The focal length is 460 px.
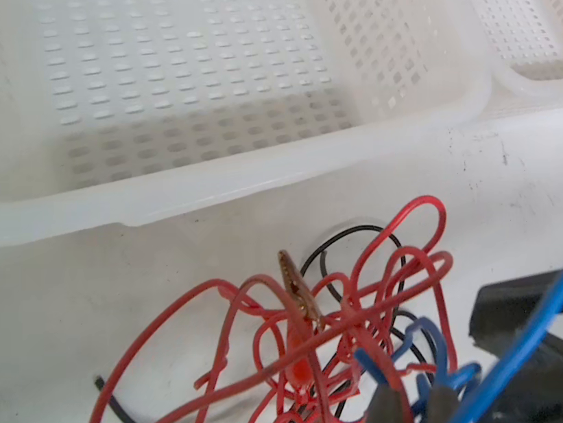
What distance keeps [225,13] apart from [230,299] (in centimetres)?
19.1

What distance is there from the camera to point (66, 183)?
0.29 metres

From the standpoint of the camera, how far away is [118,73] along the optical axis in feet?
1.03

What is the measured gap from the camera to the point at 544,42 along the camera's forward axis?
419 millimetres

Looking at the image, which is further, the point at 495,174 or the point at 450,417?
the point at 495,174

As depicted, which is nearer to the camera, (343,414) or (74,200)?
(74,200)

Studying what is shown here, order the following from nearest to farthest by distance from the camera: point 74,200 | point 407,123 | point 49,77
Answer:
point 74,200
point 407,123
point 49,77

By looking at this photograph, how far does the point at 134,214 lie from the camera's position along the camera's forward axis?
0.19 m

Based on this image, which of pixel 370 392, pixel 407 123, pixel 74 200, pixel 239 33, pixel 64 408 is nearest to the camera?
pixel 74 200

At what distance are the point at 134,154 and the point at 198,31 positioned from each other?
0.10 m

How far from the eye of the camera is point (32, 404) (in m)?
0.26

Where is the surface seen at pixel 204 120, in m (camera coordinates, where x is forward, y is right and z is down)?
(0.314, -0.045, -0.055)

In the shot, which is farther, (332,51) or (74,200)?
(332,51)

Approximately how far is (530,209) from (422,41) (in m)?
0.17

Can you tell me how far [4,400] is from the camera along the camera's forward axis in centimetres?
25.6

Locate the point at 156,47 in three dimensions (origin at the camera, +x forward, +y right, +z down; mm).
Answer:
(325, -77, -101)

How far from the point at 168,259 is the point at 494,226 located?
0.746 ft

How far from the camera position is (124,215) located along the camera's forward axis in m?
0.18

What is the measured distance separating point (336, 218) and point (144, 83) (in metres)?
0.14

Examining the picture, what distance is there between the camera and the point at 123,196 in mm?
186

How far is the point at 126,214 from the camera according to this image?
0.18 m

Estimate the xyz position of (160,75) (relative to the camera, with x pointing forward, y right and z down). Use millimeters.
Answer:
(319, -72, -82)

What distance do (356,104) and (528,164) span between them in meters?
0.17
